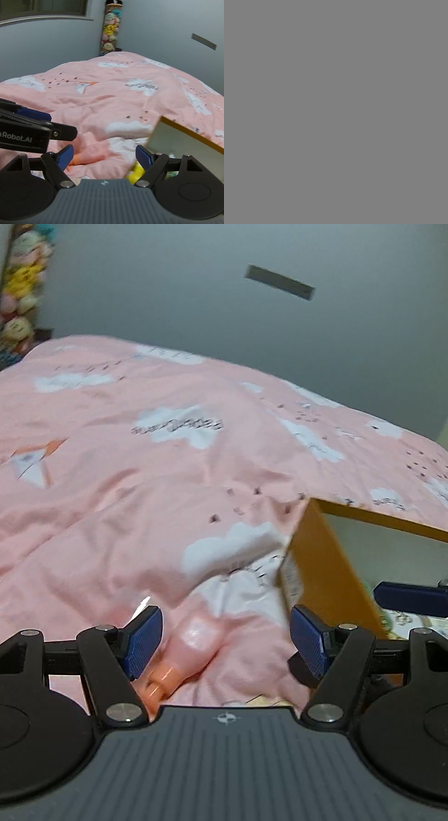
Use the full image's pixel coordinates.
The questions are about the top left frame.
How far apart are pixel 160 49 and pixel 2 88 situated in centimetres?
205.6

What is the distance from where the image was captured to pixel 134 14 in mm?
1624

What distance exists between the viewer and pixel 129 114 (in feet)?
1.329

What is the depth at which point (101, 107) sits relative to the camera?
1.395 ft

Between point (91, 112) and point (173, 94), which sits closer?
point (91, 112)

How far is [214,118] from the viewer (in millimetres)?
571

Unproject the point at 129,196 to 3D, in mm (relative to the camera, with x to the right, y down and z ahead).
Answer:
(8, 36, 46)

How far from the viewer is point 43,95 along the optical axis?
40.4 centimetres

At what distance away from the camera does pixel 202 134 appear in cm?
39.7

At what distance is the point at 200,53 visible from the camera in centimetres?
146.3

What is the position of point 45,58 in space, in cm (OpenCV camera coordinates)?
(-76.4, -63.9, 127.5)

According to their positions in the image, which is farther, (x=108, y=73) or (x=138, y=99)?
(x=108, y=73)

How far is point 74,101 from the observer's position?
0.449 m

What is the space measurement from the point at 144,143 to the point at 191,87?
698 millimetres

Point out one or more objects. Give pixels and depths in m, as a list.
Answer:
- pink tube (90, 155): 0.296 m
- box (198, 138): 0.259 m

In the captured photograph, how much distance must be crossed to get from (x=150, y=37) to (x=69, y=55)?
4.178 ft

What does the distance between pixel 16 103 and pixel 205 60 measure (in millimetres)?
2207
